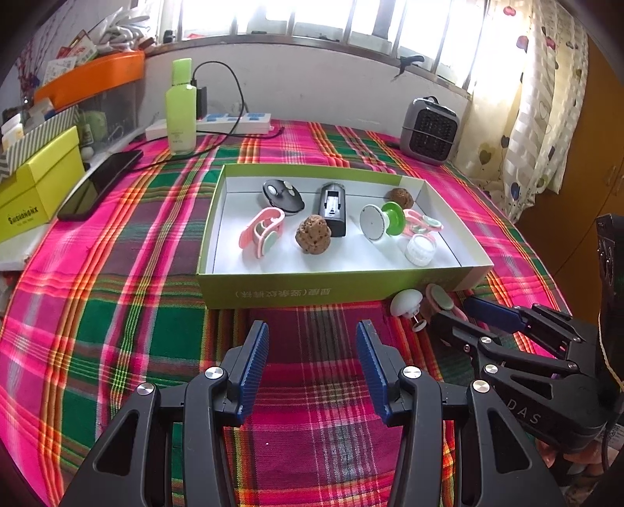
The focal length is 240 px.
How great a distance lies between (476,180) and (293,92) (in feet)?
2.011

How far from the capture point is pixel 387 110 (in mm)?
544

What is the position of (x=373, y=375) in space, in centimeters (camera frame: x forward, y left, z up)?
(8.3, -2.4, -4.2)

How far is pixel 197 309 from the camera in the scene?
0.484 ft

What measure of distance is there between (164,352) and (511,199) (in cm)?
74.9

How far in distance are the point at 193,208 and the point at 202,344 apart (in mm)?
145

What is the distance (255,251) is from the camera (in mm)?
187

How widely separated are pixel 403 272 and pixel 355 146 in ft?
1.153

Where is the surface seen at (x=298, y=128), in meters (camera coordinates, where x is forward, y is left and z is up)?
(0.441, 0.027, 0.284)

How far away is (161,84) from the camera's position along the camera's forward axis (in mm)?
383

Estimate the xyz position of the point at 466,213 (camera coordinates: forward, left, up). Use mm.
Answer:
(309, -237, 79)

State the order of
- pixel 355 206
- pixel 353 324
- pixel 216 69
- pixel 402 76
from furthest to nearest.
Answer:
pixel 402 76
pixel 216 69
pixel 355 206
pixel 353 324

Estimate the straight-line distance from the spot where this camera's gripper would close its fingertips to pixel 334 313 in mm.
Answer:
37

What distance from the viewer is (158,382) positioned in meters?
0.110

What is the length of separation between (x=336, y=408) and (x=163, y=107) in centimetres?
69.8

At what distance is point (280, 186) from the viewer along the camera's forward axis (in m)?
0.221

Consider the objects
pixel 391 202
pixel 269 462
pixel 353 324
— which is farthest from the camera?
pixel 391 202

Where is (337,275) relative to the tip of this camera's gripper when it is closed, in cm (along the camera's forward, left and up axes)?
(0.8, -1.5, 2.9)

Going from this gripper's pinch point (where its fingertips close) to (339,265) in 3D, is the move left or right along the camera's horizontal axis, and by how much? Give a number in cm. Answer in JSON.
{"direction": "right", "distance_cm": 2.2}

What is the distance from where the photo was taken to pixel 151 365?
0.115 m

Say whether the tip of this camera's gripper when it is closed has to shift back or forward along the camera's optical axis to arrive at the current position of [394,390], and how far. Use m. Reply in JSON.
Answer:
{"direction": "back", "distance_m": 0.061}

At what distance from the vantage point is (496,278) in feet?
0.717

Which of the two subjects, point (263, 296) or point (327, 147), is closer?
point (263, 296)

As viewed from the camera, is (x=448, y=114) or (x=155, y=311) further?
(x=448, y=114)

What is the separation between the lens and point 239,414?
0.212ft

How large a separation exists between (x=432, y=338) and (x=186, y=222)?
23.5 cm

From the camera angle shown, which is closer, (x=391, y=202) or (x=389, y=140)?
(x=391, y=202)
